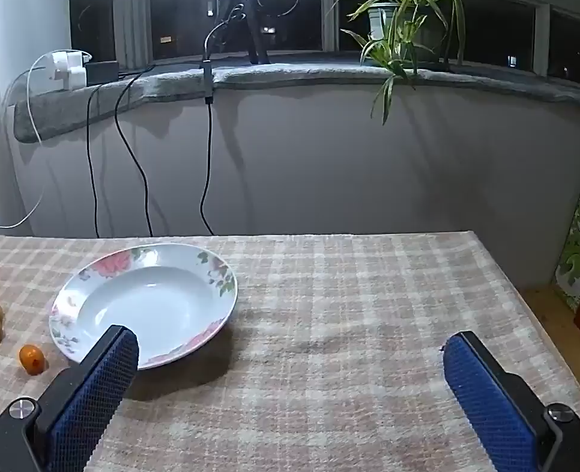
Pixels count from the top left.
### Does point (44,416) appear closer to the camera than point (521,151) in this picture? True or false?
true

### point (356,329) or point (29,174) nearer to camera
point (356,329)

### Please estimate how far point (44,416) lies from point (339,411). A rough figure will do.
roughly 0.21 metres

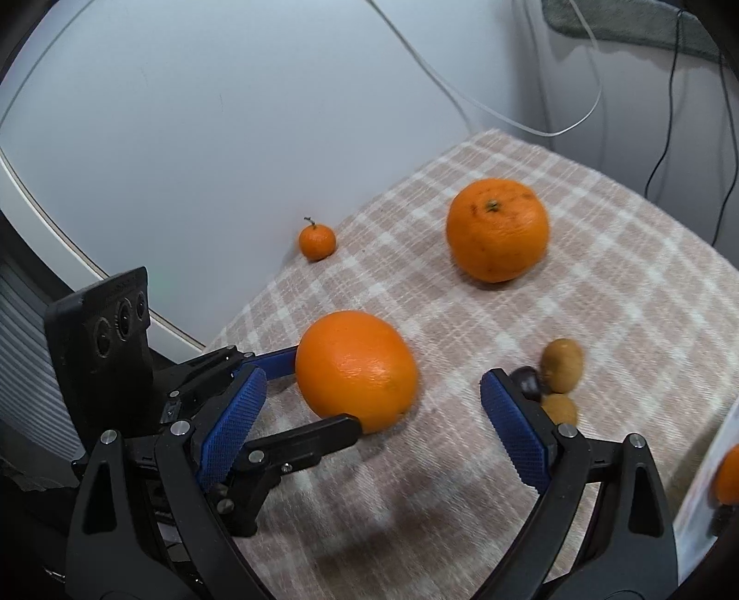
### Does point (544,156) appear closer to the camera than point (603,341) in this picture? True or false?
false

### point (209,369) or point (580,429) nearer to camera
point (580,429)

### Please estimate how far point (544,156) lies from point (580,429). A rough figure will do.
roughly 0.25 metres

